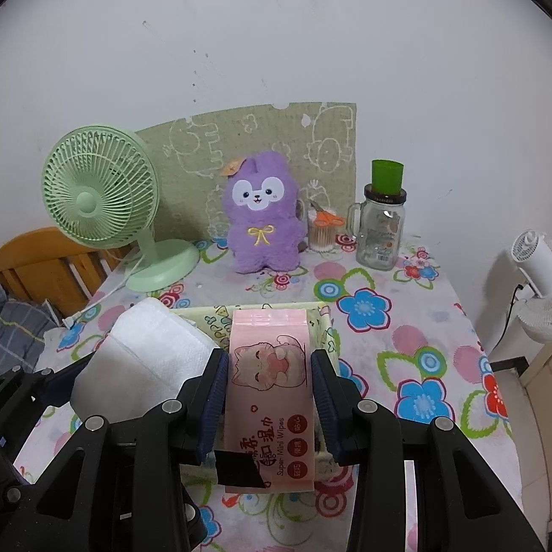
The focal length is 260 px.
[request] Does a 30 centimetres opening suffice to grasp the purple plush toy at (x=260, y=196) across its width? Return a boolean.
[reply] true
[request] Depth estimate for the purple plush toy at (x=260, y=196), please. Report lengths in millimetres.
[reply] I'd say 422 millimetres.
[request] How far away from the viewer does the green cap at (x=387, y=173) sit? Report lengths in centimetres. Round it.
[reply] Maybe 34 centimetres.
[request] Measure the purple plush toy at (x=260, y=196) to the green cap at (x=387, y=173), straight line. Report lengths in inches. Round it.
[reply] Around 8 inches.
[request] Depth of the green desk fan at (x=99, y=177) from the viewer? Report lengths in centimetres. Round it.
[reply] Its depth is about 28 centimetres.
